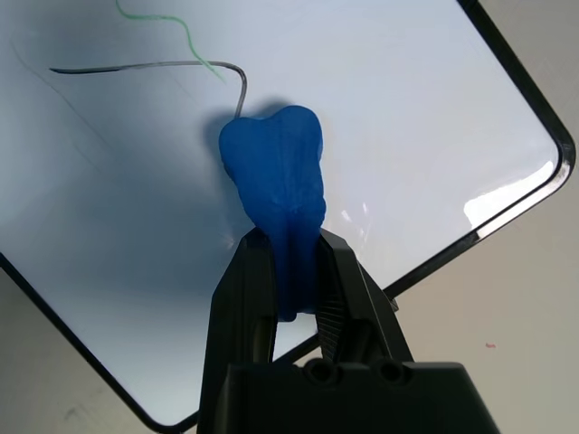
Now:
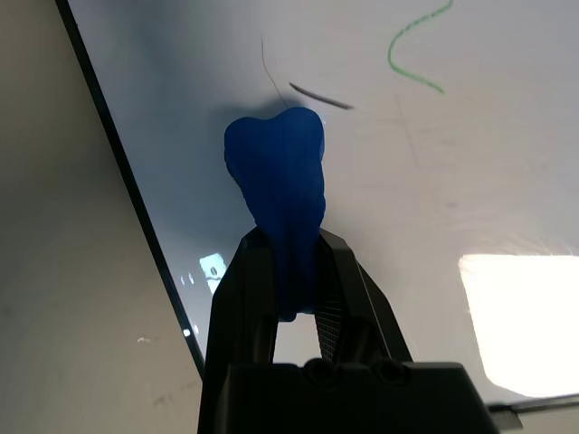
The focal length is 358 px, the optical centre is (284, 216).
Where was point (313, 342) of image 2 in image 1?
hidden
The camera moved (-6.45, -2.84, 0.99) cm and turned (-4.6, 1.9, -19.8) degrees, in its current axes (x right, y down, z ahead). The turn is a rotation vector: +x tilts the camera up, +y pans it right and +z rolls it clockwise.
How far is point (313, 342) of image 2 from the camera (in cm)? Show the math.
Match in image 1: hidden, so can't triangulate
Estimated depth ≈ 16.2 cm
